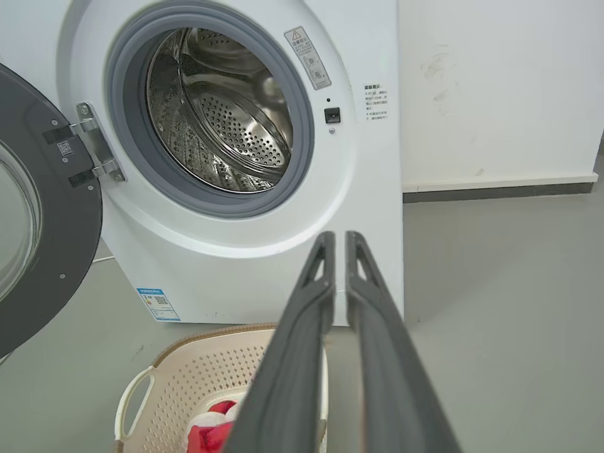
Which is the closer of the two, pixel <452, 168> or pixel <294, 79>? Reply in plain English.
It's pixel <294, 79>.
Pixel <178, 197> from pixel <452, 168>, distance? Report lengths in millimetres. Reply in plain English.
Around 860 mm.
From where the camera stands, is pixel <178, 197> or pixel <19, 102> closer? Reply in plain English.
That would be pixel <19, 102>.
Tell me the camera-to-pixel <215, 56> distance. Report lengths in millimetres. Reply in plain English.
The camera is 816 mm from pixel <215, 56>.
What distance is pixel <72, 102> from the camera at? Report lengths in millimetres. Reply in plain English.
540 mm.
